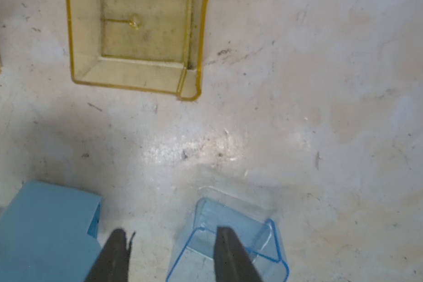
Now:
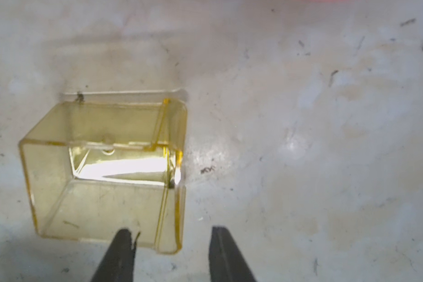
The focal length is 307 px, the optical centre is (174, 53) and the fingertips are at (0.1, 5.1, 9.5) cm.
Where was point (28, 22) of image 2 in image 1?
out of view
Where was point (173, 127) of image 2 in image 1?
[196, 5]
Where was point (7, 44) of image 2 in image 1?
out of view
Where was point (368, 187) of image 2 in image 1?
[369, 76]
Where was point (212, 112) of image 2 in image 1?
out of view
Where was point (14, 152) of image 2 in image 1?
[50, 26]
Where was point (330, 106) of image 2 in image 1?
out of view
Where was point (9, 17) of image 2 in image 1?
out of view
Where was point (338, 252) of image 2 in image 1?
[340, 145]
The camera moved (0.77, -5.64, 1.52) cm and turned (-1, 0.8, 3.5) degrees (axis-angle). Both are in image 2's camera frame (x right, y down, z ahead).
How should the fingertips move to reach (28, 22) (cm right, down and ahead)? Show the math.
Same point in image 1: out of view, so can't triangulate
Estimated depth ≈ 12.7 cm
Right of the camera = (x − centre x) × depth / focal length = (28 − 174) × 12.7 / 307 = -6.0 cm
Down from the camera = (y − centre y) × depth / focal length = (22 − 53) × 12.7 / 307 = -1.3 cm
Offset = (right, down, depth) − fingertips = (-6.0, -1.3, 12.7) − (0.1, 5.1, 9.5) = (-6.1, -6.4, 3.2) cm
Would the fingertips close on that exact spot? no
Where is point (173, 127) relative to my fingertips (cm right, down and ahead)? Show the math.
Same point in image 1: (196, 5)
Lens distortion: small
Without the rotation = (196, 5) rotated by (1, -0.8, -3.5) degrees = (189, -2)
Shift in y = -2 − 127 = -129 px
Pixels from centre = -2 − 53 = -55 px
Depth = (focal length × move down − pixels from centre × move ahead) / shift = (307 × (-5.64) − (-55) × 1.52) / (-129) = (-1731.48 − (-83.6)) / (-129) = -1647.88 / (-129) = 12.8 cm
Right of the camera ≈ 0.0 cm
Down from the camera ≈ 2.9 cm
Offset = (right, down, depth) − fingertips = (0.0, 2.9, 12.8) − (0.1, 5.1, 9.5) = (-0.1, -2.2, 3.3) cm
Would the fingertips close on that exact spot? no
